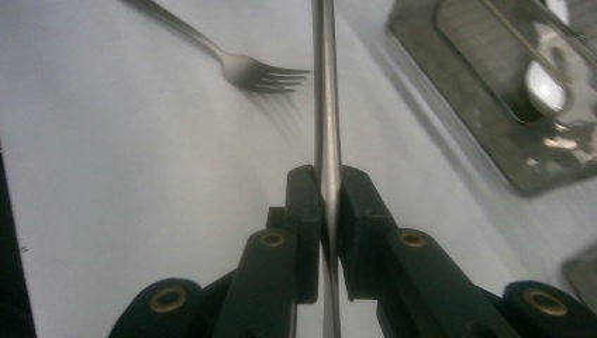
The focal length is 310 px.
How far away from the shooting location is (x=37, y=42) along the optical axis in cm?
19.0

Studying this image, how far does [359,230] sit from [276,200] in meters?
0.097

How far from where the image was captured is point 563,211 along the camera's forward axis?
0.178m

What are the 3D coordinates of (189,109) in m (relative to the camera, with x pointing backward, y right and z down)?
(-0.182, -0.065, -0.036)

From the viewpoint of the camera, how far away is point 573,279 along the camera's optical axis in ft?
0.525

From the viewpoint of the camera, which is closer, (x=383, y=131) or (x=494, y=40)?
(x=494, y=40)

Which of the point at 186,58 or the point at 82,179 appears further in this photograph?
the point at 186,58

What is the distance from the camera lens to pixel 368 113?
7.53 inches

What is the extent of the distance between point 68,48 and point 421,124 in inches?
8.92

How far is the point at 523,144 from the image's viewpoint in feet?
0.526

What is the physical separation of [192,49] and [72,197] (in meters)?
0.112

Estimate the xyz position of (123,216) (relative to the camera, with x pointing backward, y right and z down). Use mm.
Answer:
(-157, -90, 24)

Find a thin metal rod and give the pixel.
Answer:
[324, 106]

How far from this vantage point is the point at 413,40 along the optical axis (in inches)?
7.79

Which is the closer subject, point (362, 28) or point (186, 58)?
point (186, 58)

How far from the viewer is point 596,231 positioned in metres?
0.175

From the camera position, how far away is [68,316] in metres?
0.139

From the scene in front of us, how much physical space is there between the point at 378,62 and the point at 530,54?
8.8 cm
